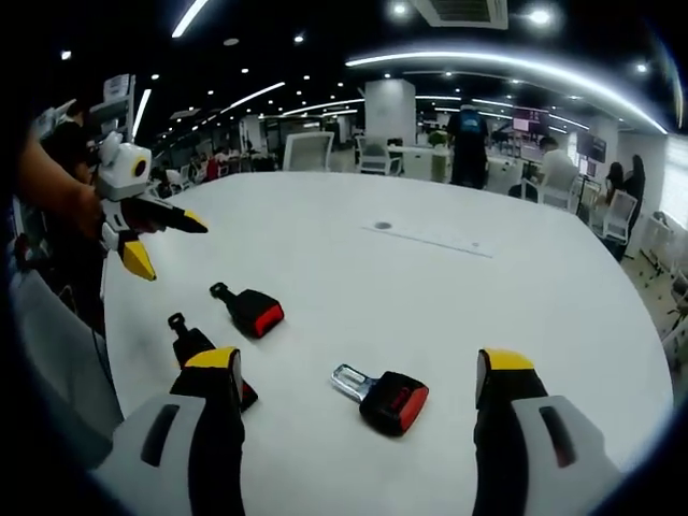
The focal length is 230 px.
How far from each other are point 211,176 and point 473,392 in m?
4.85

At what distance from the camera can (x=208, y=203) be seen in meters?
0.91

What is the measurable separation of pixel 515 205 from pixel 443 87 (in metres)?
5.54

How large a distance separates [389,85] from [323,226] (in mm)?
5279

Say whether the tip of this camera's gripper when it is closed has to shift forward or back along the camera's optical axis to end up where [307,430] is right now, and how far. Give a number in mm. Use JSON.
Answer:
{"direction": "forward", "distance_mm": 27}

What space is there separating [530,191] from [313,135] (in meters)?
2.24

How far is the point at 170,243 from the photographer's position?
529mm

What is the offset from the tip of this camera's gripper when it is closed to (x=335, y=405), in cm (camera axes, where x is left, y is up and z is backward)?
(1.9, -7.9, -5.1)

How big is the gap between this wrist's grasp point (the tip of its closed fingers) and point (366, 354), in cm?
11.6

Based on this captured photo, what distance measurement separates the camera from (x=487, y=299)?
0.29 metres

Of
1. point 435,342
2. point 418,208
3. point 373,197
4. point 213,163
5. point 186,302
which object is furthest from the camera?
point 213,163

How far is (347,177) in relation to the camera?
1.07 m

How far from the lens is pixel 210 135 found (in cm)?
475.6

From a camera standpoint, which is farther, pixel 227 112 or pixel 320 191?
pixel 227 112

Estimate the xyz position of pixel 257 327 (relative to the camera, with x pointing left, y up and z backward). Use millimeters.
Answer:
(112, -88, -243)

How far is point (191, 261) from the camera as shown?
424 mm

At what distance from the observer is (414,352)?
8.92 inches

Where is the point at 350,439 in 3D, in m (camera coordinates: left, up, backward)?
(0.001, -0.158, -0.146)

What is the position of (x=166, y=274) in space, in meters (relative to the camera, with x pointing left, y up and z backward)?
(0.411, -0.047, -0.378)

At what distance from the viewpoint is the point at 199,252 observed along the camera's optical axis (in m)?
0.46

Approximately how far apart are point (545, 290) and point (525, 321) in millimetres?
109

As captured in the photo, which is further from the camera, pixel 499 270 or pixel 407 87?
pixel 407 87

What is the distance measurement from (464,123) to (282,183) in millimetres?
2158

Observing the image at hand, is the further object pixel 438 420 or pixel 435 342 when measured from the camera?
pixel 435 342

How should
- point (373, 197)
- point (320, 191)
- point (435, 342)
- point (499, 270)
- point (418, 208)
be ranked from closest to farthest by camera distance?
point (435, 342) → point (499, 270) → point (418, 208) → point (373, 197) → point (320, 191)

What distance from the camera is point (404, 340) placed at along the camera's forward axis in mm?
243

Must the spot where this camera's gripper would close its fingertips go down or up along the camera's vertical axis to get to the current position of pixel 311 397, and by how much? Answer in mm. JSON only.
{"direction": "down", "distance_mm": 76}
